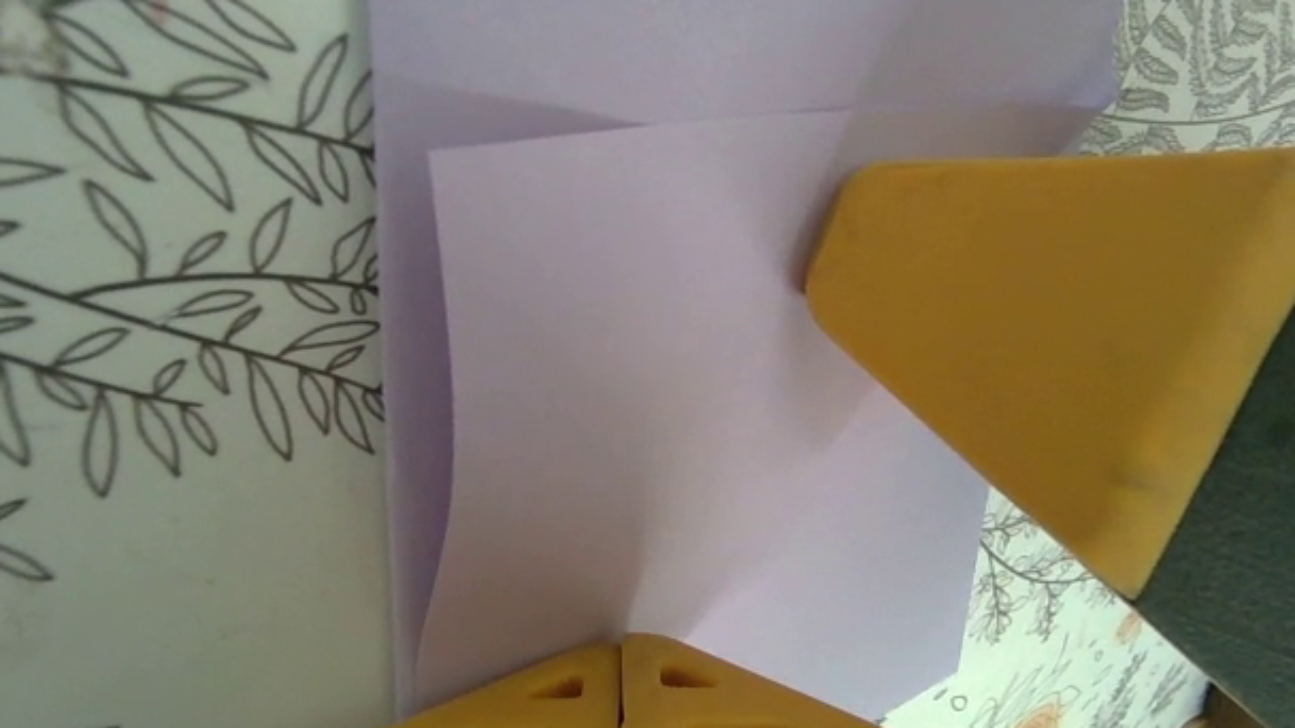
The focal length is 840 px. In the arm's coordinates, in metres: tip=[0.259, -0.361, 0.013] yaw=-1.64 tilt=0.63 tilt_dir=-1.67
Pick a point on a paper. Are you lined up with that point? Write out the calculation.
Paper: at (682, 469)
Going straight down, the gripper lands at: (607, 666)
Offset right in the picture ~ 0.009 m
Offset up in the picture ~ 0.025 m
Picture right, in the arm's axes = (cos(yaw), sin(yaw)) = (cos(-1.64), sin(-1.64)) = (-0.069, -0.998)
Picture up, in the arm's axes = (-sin(yaw), cos(yaw)) = (0.998, -0.069)
Move = offset right * picture right + offset up * picture up = 0.009 * (-0.069, -0.998) + 0.025 * (0.998, -0.069) = (0.024, -0.011) m
Goal = tip + move = (0.259, -0.361) + (0.024, -0.011) = (0.283, -0.372) m
Distance to move = sqrt(0.024**2 + (-0.011)**2) = 0.026 m
Lined up (within 0.02 m)? 0.026 >= 0.02, so no
